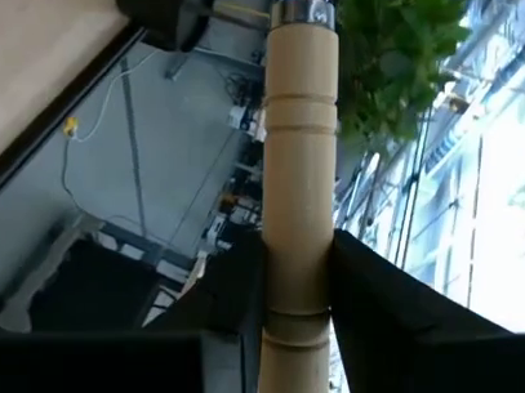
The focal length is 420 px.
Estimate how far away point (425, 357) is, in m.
0.052
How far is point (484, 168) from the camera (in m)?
3.992
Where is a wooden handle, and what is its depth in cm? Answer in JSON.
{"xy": [302, 63], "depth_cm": 8.9}
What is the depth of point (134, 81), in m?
2.670
